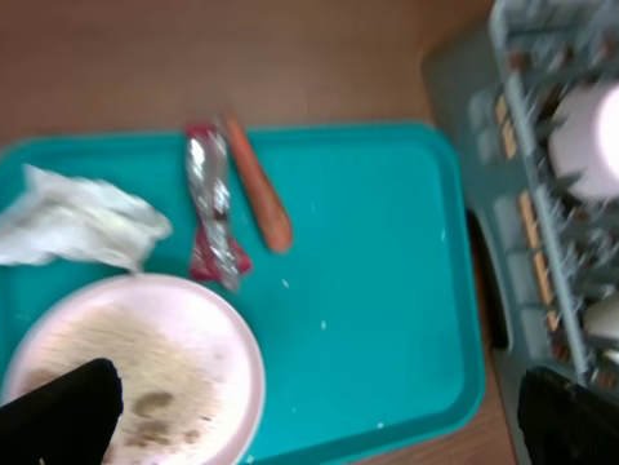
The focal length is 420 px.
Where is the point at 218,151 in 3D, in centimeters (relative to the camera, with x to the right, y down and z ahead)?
(-6.6, -5.9, 30.8)

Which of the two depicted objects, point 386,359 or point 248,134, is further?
point 386,359

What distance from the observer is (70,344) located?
12.68 inches

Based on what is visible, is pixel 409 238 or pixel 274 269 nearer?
pixel 274 269

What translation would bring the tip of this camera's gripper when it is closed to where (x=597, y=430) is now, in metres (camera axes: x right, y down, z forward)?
(0.047, -0.001, -0.027)

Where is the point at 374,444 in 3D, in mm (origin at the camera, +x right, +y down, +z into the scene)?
(61, 198, 387)

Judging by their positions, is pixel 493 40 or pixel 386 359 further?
pixel 386 359

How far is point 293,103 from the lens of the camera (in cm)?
39.8

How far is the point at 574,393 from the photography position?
0.076m

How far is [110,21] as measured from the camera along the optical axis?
0.359 meters

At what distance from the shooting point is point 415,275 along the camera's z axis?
0.418 meters

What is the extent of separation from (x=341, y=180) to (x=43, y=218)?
244 millimetres

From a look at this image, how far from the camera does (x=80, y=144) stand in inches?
13.09

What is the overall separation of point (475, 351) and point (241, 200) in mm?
275

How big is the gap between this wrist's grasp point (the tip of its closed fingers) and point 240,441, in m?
0.298

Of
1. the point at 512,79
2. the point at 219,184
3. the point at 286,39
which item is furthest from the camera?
the point at 286,39

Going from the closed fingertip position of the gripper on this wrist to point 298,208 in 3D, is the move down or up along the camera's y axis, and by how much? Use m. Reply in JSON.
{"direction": "up", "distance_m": 0.056}

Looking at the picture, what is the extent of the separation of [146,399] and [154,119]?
0.761 ft

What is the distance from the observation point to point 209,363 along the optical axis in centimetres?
35.5

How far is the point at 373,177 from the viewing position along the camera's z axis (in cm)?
41.2

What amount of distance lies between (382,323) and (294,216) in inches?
5.27

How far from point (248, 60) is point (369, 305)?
257mm

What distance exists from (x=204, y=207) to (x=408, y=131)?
0.704ft

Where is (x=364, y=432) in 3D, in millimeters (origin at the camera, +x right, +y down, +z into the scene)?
(52, 189, 394)

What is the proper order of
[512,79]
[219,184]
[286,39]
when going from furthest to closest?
1. [286,39]
2. [512,79]
3. [219,184]

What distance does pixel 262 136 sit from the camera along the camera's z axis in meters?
0.375

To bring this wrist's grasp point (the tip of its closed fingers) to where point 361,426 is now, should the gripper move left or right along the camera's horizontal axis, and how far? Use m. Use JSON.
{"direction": "right", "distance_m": 0.048}
